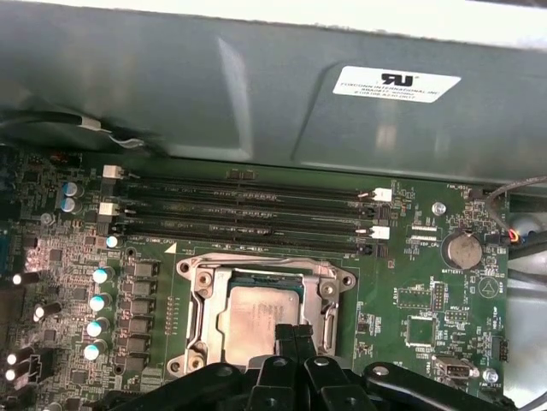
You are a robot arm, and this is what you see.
The estimated distance from the grey cpu cover @ (x=261, y=318) to the coin battery @ (x=461, y=250) is 12.0 cm.
The distance between the lens and the grey cpu cover @ (x=261, y=318) is 18.5 cm.
Between the spot at (x=185, y=71) and the coin battery @ (x=461, y=250), the one more in the foreground is the spot at (x=185, y=71).
From where the picture was taken, the spot at (x=103, y=265) is about 19.3 cm away.
